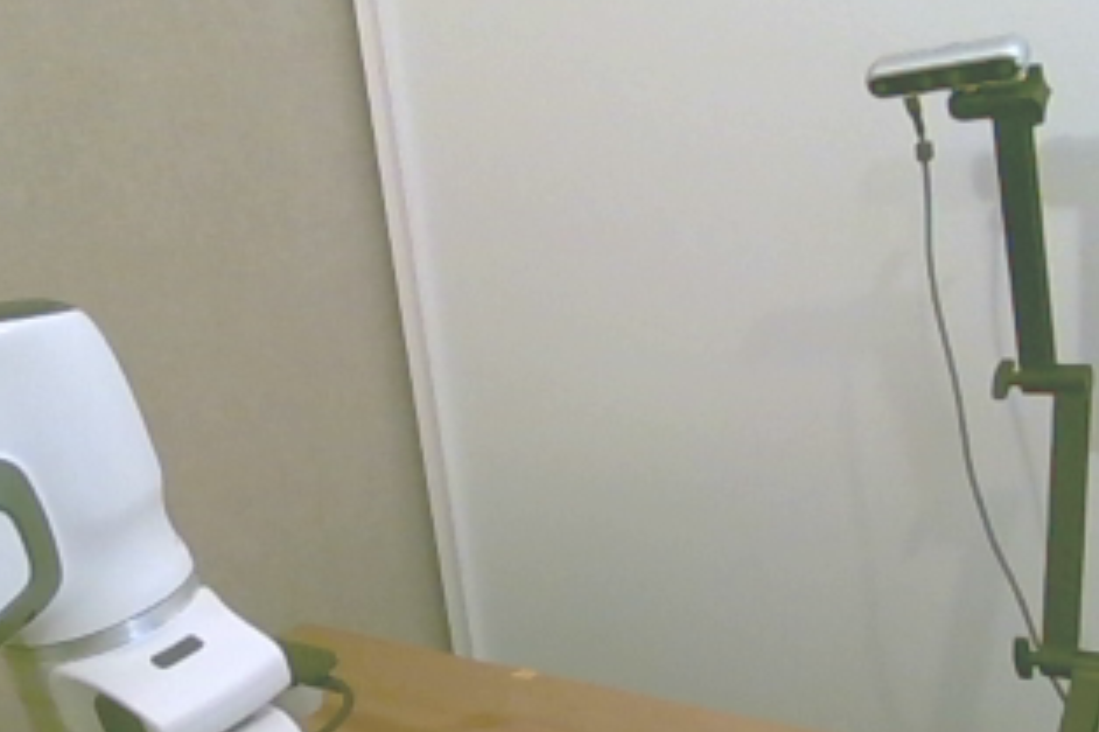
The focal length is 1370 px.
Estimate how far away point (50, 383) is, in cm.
52.6
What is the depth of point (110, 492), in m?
0.542
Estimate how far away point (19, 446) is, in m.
0.519
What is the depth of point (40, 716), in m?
0.570
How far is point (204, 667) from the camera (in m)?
0.545
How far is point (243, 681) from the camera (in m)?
0.542
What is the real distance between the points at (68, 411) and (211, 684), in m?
0.120
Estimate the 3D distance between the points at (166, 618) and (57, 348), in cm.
11.8
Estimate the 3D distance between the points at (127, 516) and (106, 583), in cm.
2.8
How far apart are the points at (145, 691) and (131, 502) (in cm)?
7.6
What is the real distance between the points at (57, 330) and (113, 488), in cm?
6.5
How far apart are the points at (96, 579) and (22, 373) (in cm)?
8.7
